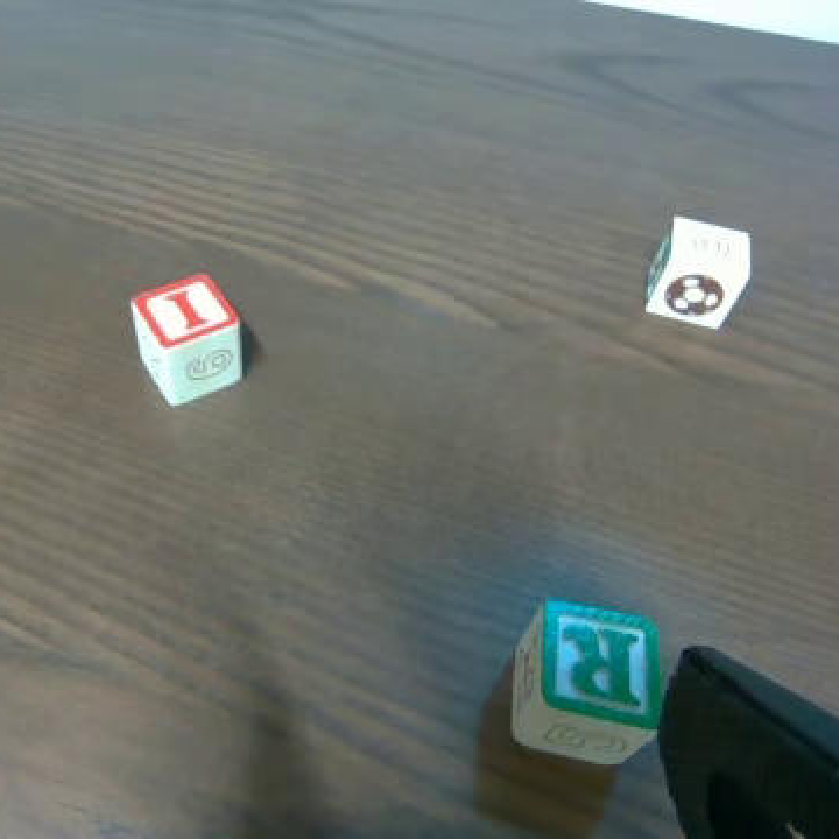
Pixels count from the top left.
Input: Would the block at (588,679) lead if the cube at (702,266) and the block at (588,679) got reeled in toward the camera together?
Output: yes
Input: Viewed upside down, would the cube at (702,266) look lower in the photo than the block at (588,679)?
Output: yes
